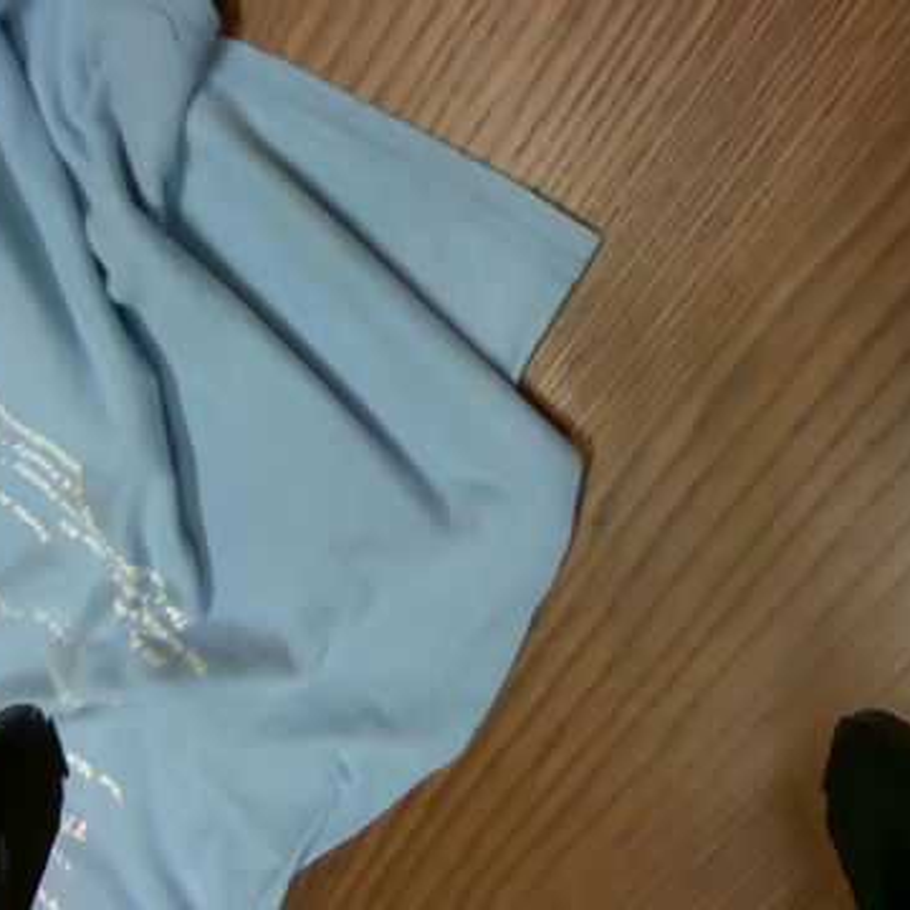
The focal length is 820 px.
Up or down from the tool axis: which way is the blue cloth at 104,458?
down
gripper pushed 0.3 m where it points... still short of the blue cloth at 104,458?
no
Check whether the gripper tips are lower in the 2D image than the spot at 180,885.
no
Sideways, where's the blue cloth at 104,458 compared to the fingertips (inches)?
left 5.1 in
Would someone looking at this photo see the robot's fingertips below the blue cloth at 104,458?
yes
